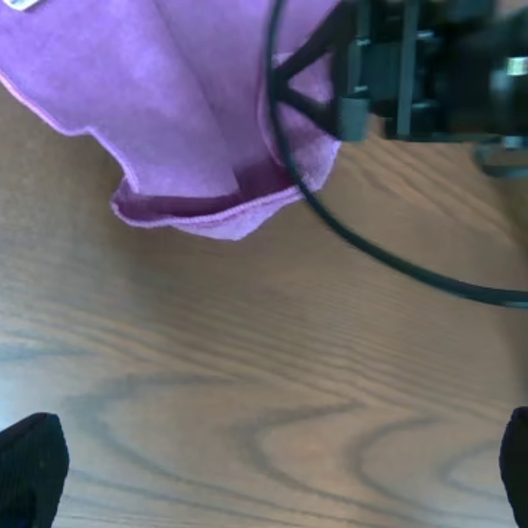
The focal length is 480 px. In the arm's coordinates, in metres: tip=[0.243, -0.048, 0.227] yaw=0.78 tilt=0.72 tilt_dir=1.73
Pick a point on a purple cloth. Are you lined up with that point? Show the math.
Purple cloth: at (132, 71)
Spot straight below the gripper: (106, 351)
Offset right in the picture ≈ 0.005 m
Offset up in the picture ≈ 0.184 m
Picture right, in the arm's axes = (cos(yaw), sin(yaw)) = (cos(0.78), sin(0.78)) = (0.711, 0.703)
Picture up, in the arm's axes = (-sin(yaw), cos(yaw)) = (-0.703, 0.711)
Move = offset right × picture right + offset up × picture up = 0.005 × (0.711, 0.703) + 0.184 × (-0.703, 0.711) = (-0.126, 0.134) m
Target = tip + move = (0.243, -0.048) + (-0.126, 0.134) = (0.117, 0.086) m
Distance to move = √((-0.126)² + 0.134²) = 0.184 m
Lined up (within 0.02 m)? 0.184 ≥ 0.02, so no
